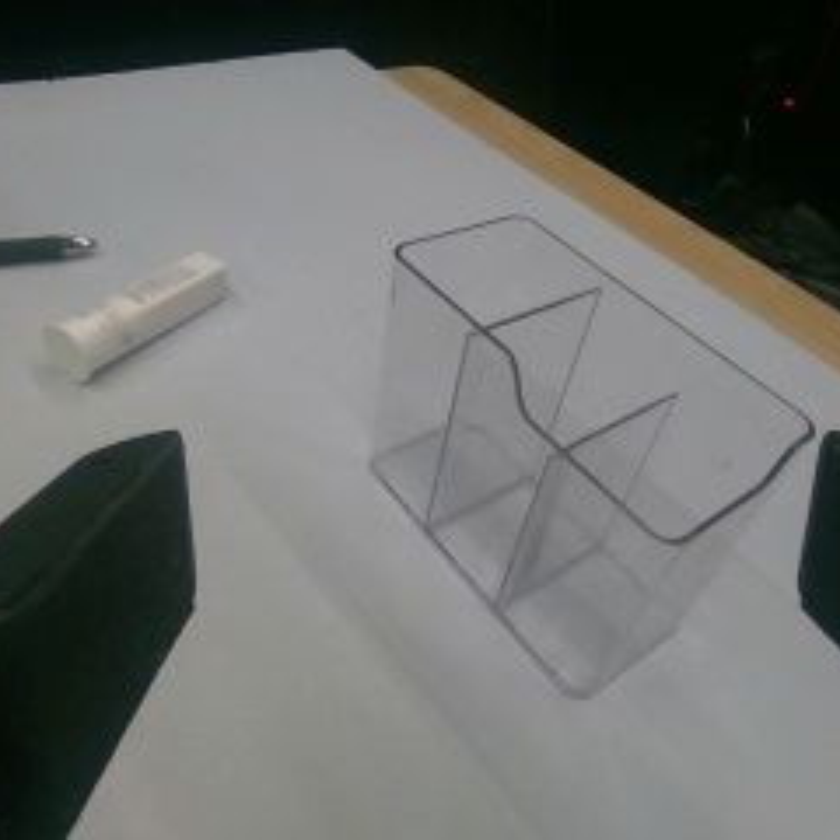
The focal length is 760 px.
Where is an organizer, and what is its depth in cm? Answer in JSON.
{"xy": [516, 453], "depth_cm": 22.7}
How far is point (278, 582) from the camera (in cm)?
26.4
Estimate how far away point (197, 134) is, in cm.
50.7
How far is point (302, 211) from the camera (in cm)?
45.2
